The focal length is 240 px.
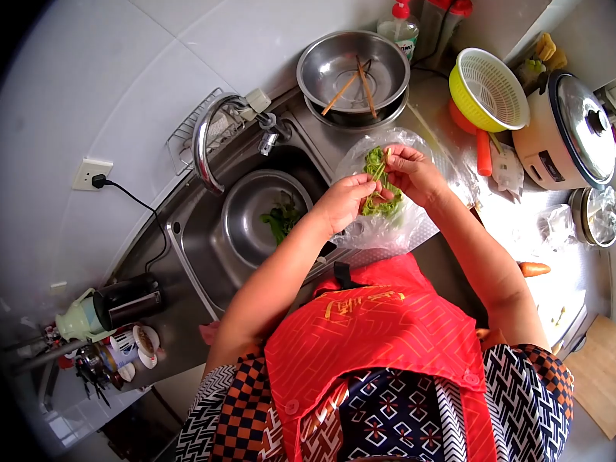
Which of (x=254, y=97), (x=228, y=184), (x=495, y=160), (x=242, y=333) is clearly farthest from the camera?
(x=228, y=184)

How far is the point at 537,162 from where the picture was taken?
0.35m

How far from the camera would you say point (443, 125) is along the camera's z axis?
50.0 cm

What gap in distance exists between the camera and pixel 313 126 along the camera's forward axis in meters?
0.60

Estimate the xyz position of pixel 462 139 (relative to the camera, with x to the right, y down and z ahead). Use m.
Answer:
(0.397, -0.242, 0.489)

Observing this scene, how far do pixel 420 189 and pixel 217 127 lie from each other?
1.244 ft

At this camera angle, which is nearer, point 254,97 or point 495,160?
point 254,97

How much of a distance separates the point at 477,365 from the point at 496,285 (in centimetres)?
17.8

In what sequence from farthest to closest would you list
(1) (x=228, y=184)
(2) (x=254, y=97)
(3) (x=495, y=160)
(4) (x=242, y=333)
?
1. (1) (x=228, y=184)
2. (3) (x=495, y=160)
3. (2) (x=254, y=97)
4. (4) (x=242, y=333)

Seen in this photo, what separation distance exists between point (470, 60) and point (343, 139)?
41.5 centimetres

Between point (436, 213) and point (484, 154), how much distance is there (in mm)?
224

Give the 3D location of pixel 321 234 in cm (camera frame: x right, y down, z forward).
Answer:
(2.1, 0.6, 37.1)

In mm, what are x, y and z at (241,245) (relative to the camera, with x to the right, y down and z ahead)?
(-225, 49, 779)

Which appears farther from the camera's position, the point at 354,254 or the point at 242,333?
the point at 354,254

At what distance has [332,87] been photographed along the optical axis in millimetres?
474

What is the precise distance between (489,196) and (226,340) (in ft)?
2.14

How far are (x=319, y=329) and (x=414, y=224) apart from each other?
0.987ft

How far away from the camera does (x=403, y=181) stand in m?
0.40

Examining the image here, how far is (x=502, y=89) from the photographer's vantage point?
0.36m

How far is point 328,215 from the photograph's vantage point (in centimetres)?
35.9

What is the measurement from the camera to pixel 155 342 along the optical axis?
2.346ft

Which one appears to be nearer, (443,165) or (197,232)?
(443,165)

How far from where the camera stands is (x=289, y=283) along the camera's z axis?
34.7 cm
